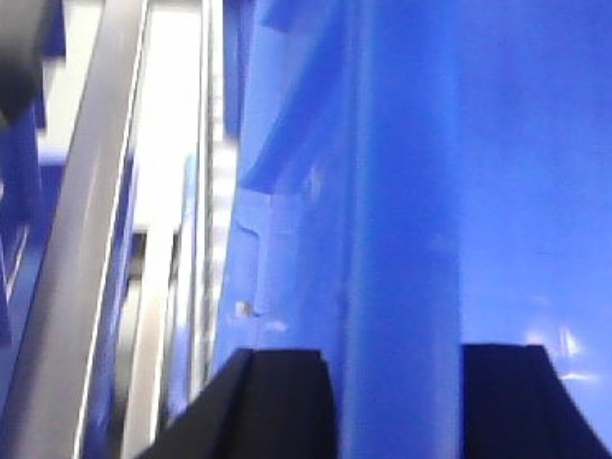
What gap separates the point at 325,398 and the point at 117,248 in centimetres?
41.9

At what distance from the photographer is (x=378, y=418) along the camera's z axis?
0.293 ft

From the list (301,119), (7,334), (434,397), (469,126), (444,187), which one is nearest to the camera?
(434,397)

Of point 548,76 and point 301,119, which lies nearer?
point 301,119

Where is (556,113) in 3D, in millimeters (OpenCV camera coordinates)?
(99, -46, 313)

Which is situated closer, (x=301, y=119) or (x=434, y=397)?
(x=434, y=397)

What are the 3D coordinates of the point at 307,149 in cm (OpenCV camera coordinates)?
(0.1, -2.5, 25.5)

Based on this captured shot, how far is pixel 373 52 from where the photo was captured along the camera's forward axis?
0.121 metres

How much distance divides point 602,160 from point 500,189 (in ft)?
0.150

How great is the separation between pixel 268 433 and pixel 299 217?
0.195 m

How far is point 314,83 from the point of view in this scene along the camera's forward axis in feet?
0.752

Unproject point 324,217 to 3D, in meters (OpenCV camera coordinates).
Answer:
(0.003, -0.002, 0.125)

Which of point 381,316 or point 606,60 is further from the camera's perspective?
point 606,60

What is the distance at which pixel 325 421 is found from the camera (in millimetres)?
94

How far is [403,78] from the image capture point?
119mm

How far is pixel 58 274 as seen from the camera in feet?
1.551

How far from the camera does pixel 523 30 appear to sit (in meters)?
0.321

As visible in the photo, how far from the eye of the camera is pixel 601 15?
0.329 m

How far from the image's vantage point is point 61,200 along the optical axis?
0.507 metres

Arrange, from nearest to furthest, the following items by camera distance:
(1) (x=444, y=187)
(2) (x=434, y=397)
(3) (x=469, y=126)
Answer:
1. (2) (x=434, y=397)
2. (1) (x=444, y=187)
3. (3) (x=469, y=126)

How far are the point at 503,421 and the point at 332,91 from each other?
14.1 centimetres

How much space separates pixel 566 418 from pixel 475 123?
0.762 feet

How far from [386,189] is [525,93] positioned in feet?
0.726
